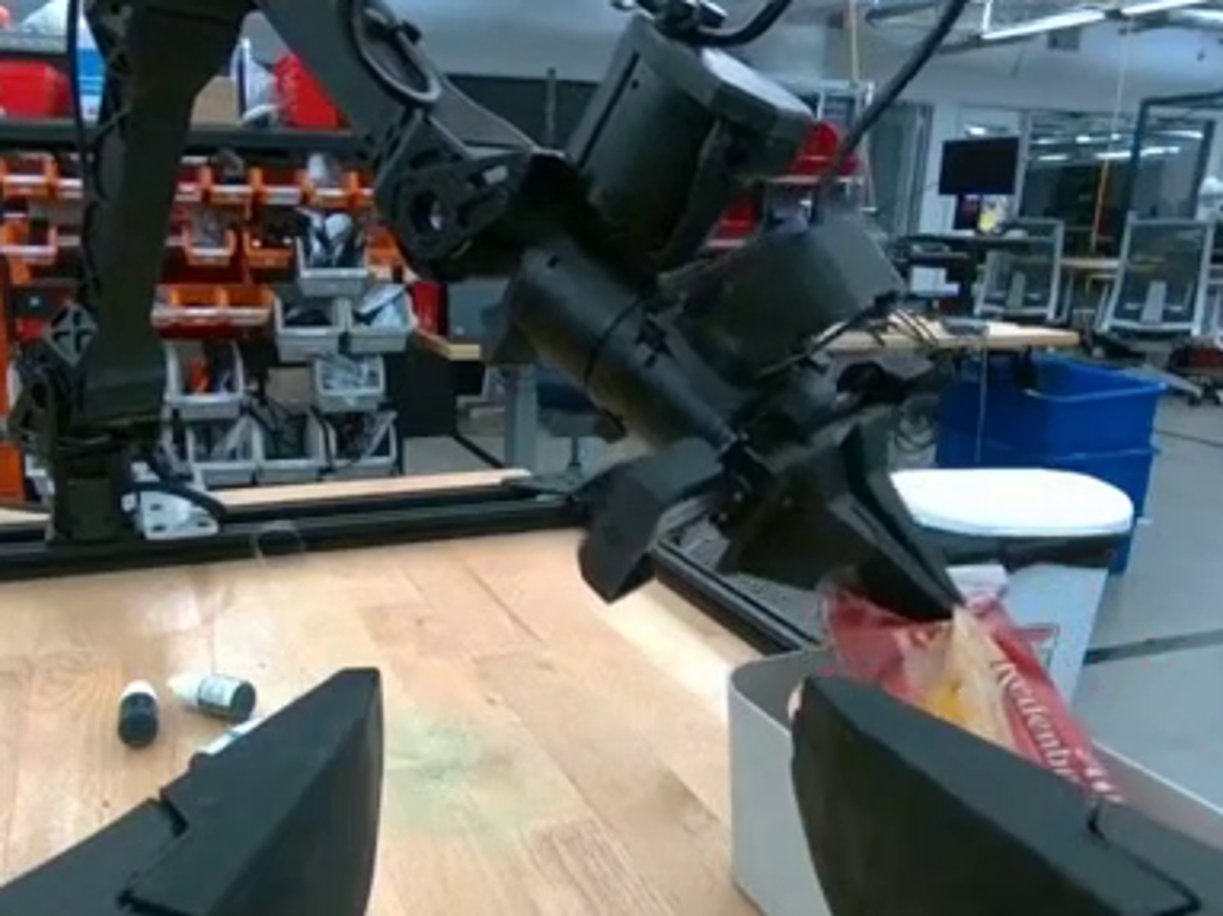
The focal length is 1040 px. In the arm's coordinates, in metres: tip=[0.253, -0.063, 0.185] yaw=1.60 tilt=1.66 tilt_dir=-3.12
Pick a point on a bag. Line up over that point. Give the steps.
Bag: at (985, 684)
Where the gripper would land: below the picture
Gap right in the picture ≈ 0.152 m
Gap up in the picture ≈ 0.211 m
Picture right, in the arm's axes = (cos(yaw), sin(yaw)) = (cos(1.60), sin(1.60)) = (-0.029, 1.000)
Picture up, in the arm's axes = (-sin(yaw), cos(yaw)) = (-1.000, -0.029)
Move = gap right × picture right + gap up × picture up = 0.152 × (-0.029, 1.000) + 0.211 × (-1.000, -0.029) = (-0.215, 0.146) m
Target = tip + move = (0.253, -0.063) + (-0.215, 0.146) = (0.038, 0.083) m
Length of the move = √((-0.215)² + 0.146²) = 0.260 m
Lined up before the move (within 0.02 m)? 0.260 ≥ 0.02, so no
